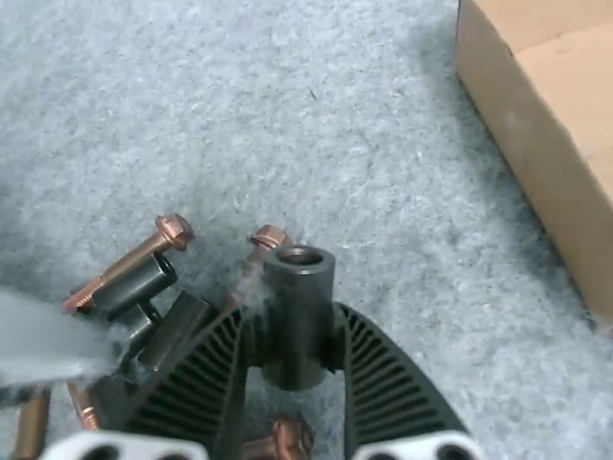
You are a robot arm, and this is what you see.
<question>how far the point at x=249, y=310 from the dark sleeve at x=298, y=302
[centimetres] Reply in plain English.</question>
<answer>The straight-line distance between the point at x=249, y=310 and the dark sleeve at x=298, y=302 is 1.6 cm.</answer>
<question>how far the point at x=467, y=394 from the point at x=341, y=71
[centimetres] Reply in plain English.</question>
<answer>The straight-line distance between the point at x=467, y=394 and the point at x=341, y=71 is 17.6 cm.</answer>
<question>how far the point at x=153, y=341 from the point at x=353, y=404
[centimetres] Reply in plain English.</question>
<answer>The straight-line distance between the point at x=153, y=341 and the point at x=353, y=404 is 11.8 cm.</answer>
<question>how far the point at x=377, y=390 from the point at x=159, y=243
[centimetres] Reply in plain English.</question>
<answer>The straight-line distance between the point at x=377, y=390 and the point at x=159, y=243 is 14.5 cm.</answer>
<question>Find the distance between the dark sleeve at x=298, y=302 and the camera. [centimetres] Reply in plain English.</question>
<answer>Seen from the camera, the dark sleeve at x=298, y=302 lies at a depth of 11.2 cm.</answer>
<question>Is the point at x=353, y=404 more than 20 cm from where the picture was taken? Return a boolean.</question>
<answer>false</answer>
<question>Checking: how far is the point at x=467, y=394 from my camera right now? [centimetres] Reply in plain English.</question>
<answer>In camera coordinates, the point at x=467, y=394 has a depth of 14.9 cm.</answer>
